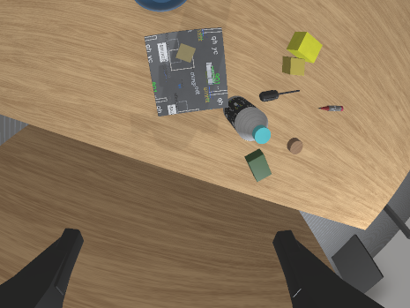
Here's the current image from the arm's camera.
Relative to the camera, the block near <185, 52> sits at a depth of 0.356 meters.
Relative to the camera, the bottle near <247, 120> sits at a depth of 0.374 meters.
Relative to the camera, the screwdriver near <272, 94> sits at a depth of 0.467 meters.
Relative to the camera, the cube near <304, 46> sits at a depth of 0.392 meters.
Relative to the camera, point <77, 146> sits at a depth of 0.928 meters.
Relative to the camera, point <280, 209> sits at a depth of 1.337 meters.
